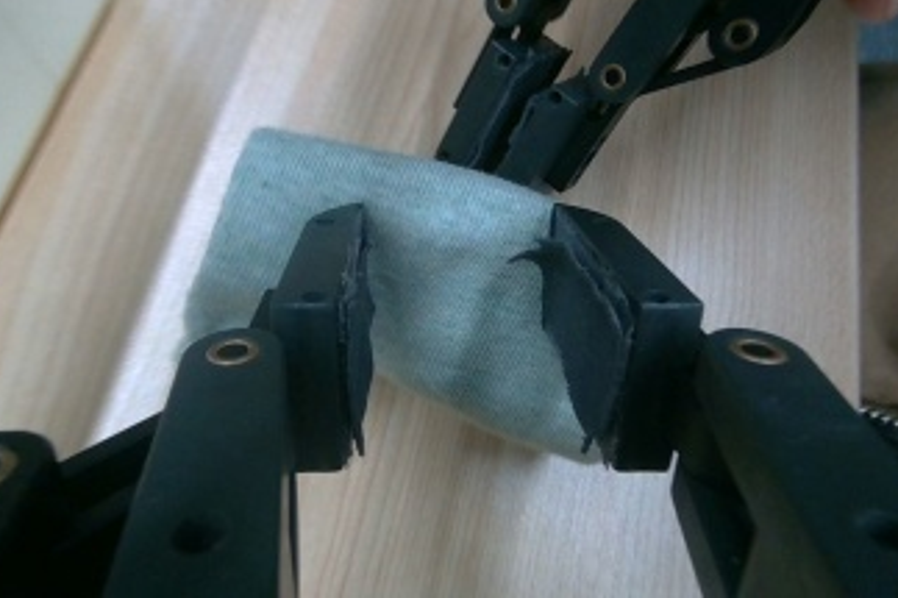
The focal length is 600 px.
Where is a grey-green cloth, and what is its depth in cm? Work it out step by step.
Pixel: (465, 351)
Endpoints: (392, 378), (457, 171)
Apparent span = √((457 − 392)² + (378 − 171)²) = 217 px
Actual span ≈ 4.0 cm
Depth = focal length × actual span ÷ apparent span = 600 × 4.0 ÷ 217 = 11.1 cm
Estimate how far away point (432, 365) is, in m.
0.107
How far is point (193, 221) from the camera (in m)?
0.152
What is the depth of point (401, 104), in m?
0.165
